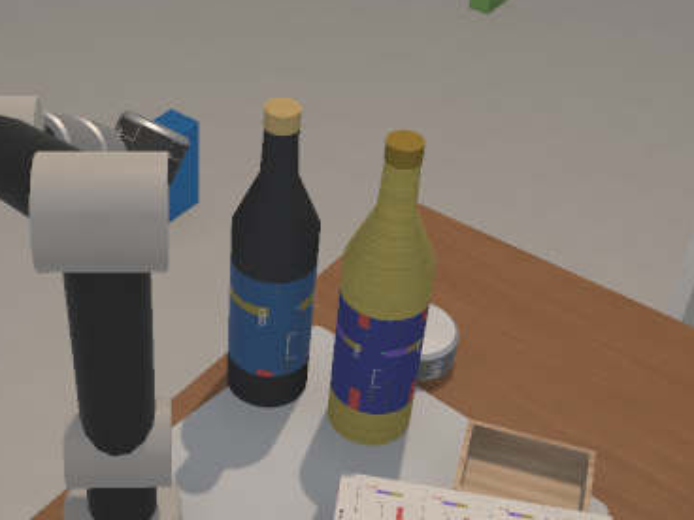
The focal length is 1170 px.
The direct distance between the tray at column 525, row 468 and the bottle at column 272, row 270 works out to 11.3in.
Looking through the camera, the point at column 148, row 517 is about 36.3in away.
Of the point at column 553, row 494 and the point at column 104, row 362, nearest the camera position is the point at column 104, row 362.
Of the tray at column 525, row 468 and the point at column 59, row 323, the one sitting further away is the point at column 59, row 323.
